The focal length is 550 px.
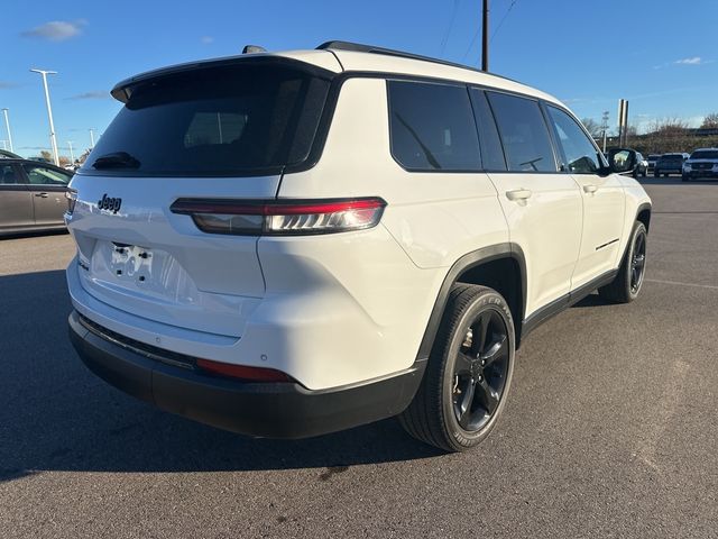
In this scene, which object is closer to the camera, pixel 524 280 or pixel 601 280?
pixel 524 280

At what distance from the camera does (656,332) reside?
15.2 ft

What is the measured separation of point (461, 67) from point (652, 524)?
2.43 metres

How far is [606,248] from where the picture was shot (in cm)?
458

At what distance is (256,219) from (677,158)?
135ft

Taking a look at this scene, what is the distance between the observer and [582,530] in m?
2.23

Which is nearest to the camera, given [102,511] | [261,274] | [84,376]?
[261,274]

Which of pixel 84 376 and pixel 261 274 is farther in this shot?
pixel 84 376

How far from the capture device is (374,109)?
230 cm

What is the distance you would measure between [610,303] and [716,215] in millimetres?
11027

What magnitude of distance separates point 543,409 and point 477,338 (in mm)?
811

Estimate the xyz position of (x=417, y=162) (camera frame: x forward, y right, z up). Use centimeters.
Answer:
(243, 26, 48)

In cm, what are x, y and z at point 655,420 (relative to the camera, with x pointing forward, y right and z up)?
(313, 170, -86)

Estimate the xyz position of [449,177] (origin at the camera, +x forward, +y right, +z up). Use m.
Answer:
(2.57, 0.43, 0.43)

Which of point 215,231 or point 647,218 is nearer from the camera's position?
point 215,231

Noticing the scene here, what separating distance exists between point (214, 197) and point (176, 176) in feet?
0.94

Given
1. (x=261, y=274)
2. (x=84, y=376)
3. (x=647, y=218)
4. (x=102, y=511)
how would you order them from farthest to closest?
(x=647, y=218)
(x=84, y=376)
(x=102, y=511)
(x=261, y=274)

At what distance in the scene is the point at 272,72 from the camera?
7.33 feet

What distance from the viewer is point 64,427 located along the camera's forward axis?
3.10 meters

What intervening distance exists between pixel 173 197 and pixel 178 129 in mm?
453

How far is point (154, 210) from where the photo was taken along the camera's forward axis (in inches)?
86.5

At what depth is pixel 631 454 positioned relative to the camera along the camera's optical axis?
110 inches

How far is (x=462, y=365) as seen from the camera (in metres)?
2.70
